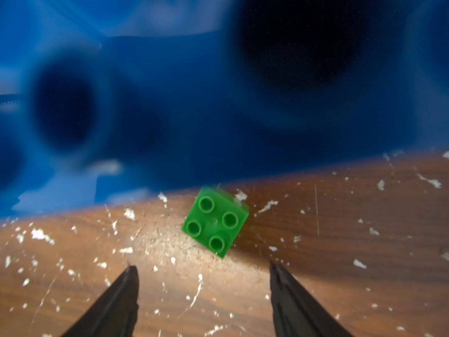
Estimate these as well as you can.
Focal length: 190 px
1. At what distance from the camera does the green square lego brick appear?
11.6 cm.
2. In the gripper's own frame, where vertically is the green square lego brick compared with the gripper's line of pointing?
1.3 cm up.
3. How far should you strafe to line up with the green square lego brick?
1.1 cm right.
